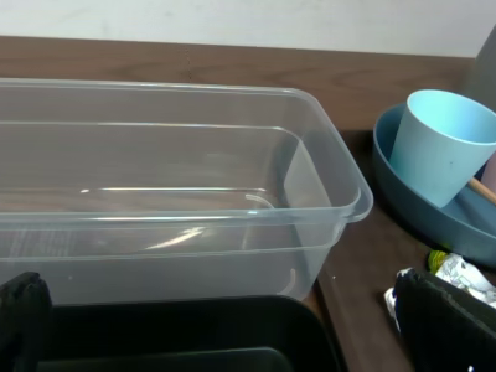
Horizontally, the gripper falls on this side of the blue plate @ [494, 242] in the photo: left
To line up with the gripper, the light blue cup should be shifted sideways, as seen in the image, to the left.
Sliding the light blue cup over to the blue plate @ [494, 242] would move it in the image in this vertical direction: down.
